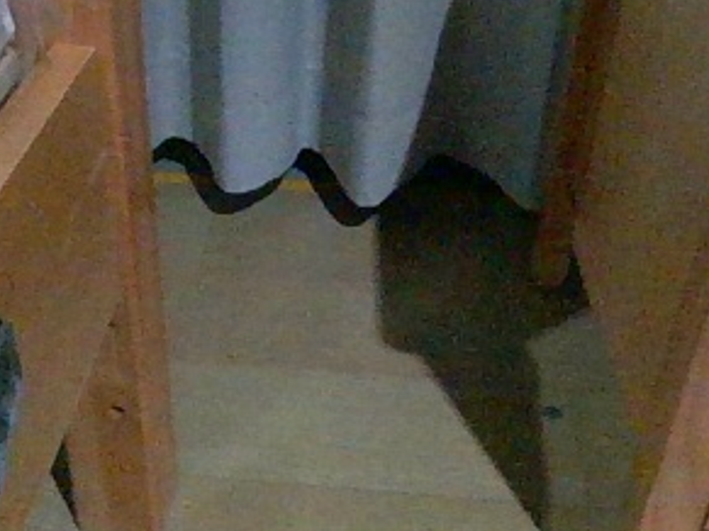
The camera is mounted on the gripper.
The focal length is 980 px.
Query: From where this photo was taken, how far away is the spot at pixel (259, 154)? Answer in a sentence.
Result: In camera coordinates, the spot at pixel (259, 154) has a depth of 97.5 centimetres.
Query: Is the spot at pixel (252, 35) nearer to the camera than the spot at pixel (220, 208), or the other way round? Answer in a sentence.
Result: Comparing the spot at pixel (220, 208) with the spot at pixel (252, 35), the nearer to the camera is the spot at pixel (252, 35).
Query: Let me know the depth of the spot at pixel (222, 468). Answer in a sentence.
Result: The spot at pixel (222, 468) lies at roughly 75.3 centimetres from the camera.
